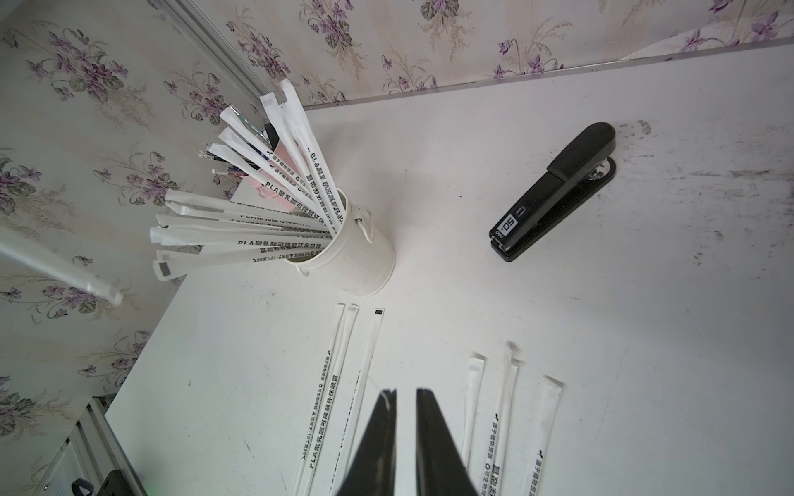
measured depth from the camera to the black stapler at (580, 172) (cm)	26.7
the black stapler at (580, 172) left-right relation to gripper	right
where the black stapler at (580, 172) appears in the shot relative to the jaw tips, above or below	above
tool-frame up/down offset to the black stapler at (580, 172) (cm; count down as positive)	-2.7
